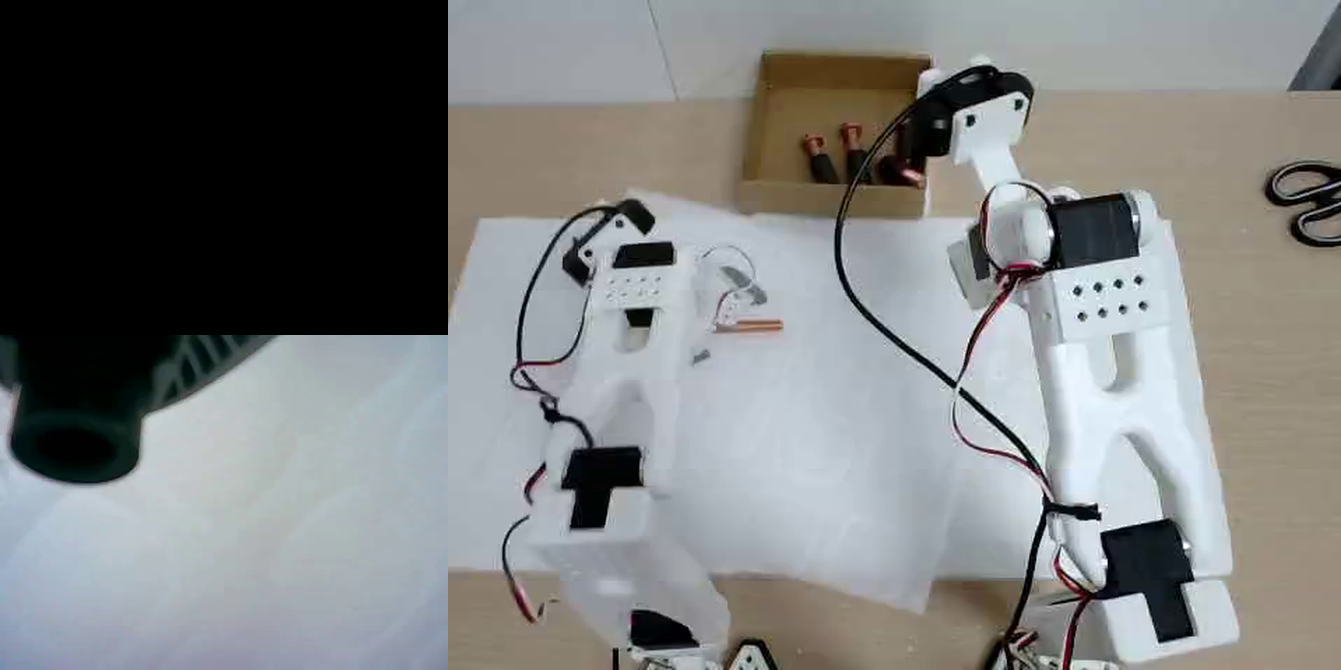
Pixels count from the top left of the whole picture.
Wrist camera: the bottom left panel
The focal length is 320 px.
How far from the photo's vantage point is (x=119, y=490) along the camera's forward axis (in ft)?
0.89

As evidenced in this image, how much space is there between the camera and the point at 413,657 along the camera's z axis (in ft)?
0.91

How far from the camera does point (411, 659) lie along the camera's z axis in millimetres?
277

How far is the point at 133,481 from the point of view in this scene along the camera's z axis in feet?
0.89
